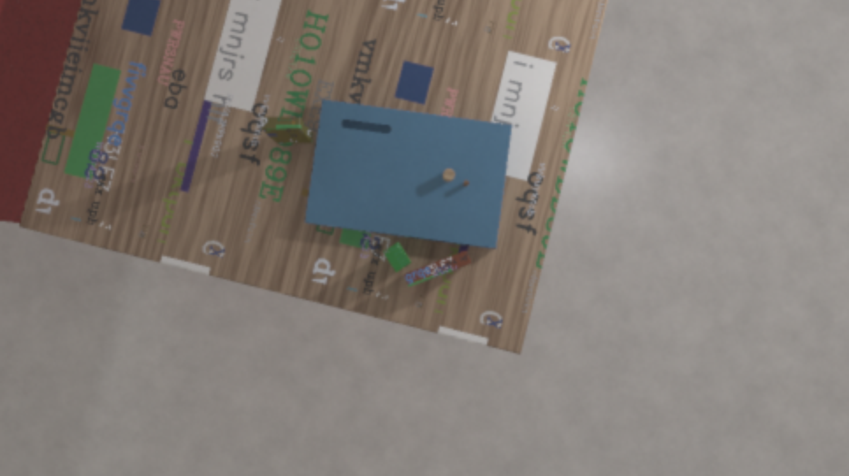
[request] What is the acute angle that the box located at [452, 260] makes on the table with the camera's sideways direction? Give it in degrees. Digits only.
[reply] 21
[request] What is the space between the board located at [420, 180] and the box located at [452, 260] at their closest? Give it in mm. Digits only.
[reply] 7
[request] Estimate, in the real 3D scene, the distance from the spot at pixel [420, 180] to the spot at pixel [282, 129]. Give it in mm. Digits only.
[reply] 161
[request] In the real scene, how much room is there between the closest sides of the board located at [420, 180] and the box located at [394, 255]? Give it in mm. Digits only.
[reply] 8
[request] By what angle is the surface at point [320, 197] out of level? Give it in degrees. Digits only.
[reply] 0
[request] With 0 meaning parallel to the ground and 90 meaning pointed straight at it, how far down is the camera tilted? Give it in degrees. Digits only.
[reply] 87
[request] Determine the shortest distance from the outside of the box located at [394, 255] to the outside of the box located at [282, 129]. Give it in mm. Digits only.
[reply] 146
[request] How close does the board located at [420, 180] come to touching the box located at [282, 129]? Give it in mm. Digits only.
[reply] 7
